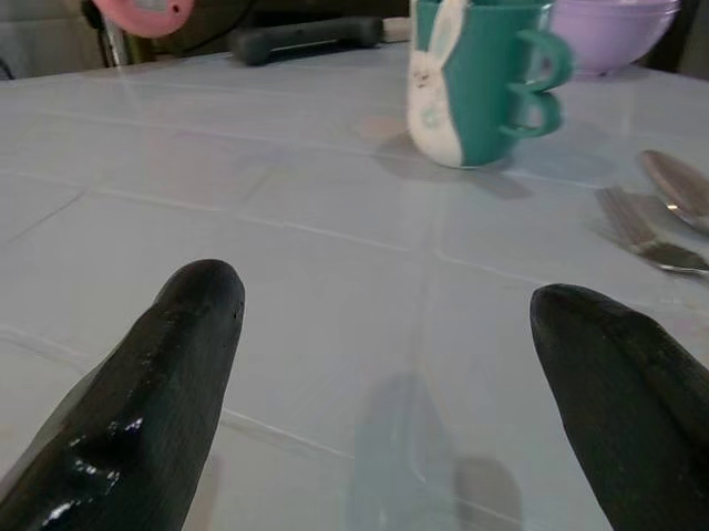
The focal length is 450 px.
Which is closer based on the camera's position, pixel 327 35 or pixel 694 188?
pixel 694 188

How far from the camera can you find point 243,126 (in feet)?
1.176

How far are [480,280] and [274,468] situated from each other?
11.4cm

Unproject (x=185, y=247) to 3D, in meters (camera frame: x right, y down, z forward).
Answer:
(-0.084, -0.008, 0.220)

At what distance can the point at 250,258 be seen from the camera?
8.28 inches

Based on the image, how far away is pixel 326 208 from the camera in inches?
9.72

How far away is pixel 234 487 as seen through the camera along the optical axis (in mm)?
122

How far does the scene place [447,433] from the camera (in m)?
0.135

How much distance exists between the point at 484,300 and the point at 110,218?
202 millimetres

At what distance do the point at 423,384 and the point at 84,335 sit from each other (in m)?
0.130

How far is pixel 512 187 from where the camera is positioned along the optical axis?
0.263 meters

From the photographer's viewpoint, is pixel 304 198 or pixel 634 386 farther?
pixel 304 198

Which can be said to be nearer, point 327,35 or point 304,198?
point 304,198

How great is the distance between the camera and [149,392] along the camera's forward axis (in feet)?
0.195

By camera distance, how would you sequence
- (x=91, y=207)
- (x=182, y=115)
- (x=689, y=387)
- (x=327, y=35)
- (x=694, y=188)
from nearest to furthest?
(x=689, y=387), (x=694, y=188), (x=91, y=207), (x=182, y=115), (x=327, y=35)

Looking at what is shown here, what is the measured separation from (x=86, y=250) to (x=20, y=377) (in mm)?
81

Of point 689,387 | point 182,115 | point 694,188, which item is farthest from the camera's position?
point 182,115

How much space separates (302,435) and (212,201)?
16.4 cm

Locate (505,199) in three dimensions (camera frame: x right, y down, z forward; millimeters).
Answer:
(84, -35, 251)

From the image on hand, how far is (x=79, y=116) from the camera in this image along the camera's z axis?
15.57 inches

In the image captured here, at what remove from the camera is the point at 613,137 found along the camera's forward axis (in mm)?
328

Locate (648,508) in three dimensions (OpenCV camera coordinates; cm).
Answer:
(4.2, 3.6, 6.4)

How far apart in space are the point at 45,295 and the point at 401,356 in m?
0.155
